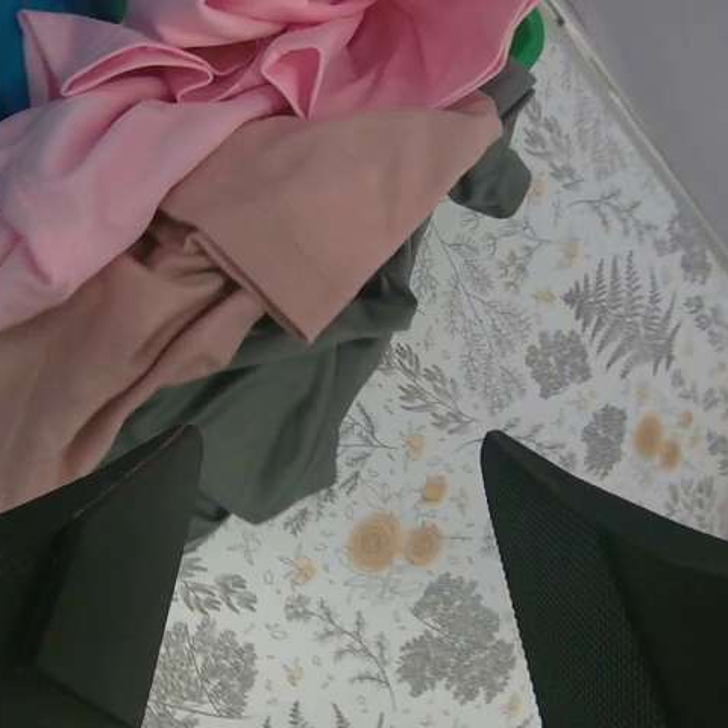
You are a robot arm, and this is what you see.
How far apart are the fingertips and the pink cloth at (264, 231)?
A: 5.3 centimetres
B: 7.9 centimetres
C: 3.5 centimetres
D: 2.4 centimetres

B

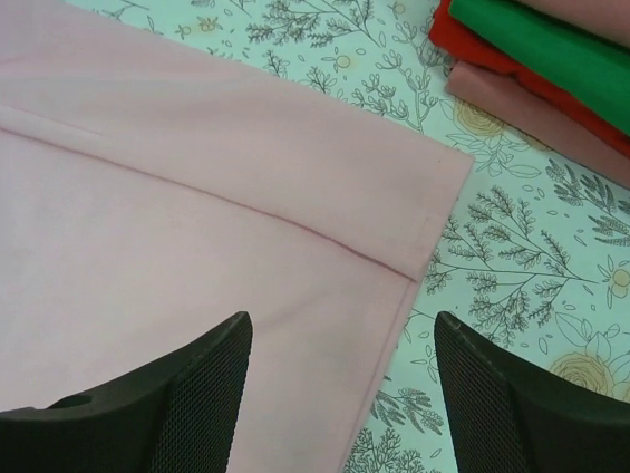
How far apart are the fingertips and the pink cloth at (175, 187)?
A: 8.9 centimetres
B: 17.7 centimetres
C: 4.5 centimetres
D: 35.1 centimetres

B

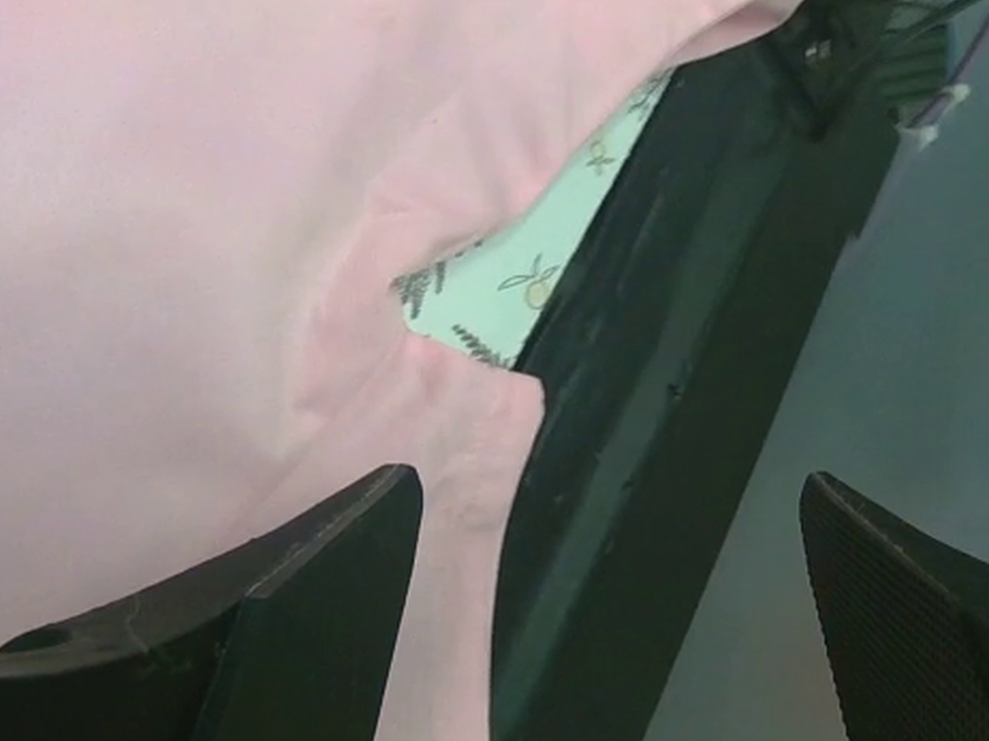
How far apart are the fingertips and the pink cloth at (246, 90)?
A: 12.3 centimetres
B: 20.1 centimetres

A

